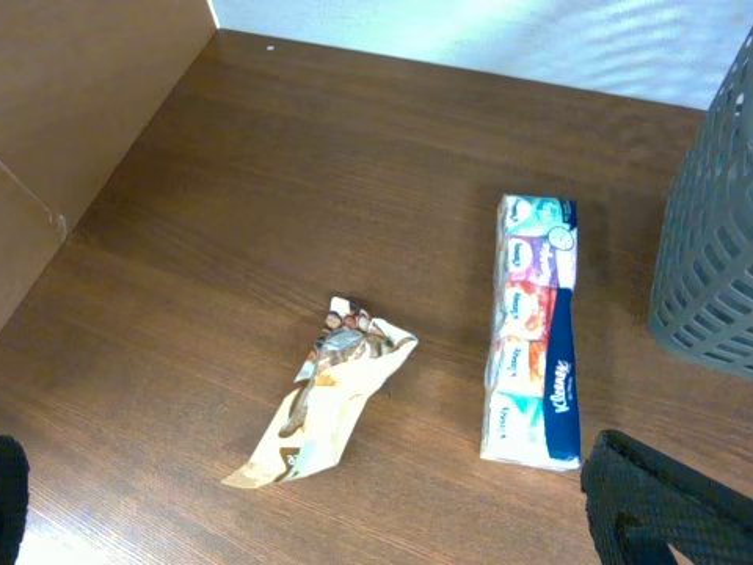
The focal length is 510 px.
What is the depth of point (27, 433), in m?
0.55
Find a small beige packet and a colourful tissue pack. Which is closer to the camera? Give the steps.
Small beige packet: pixel (363, 347), depth ≈ 48.0 cm
Colourful tissue pack: pixel (529, 415), depth ≈ 43.1 cm
Comparison: 43.1 < 48.0
Answer: colourful tissue pack
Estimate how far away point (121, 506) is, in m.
0.50
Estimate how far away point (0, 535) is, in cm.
9.0
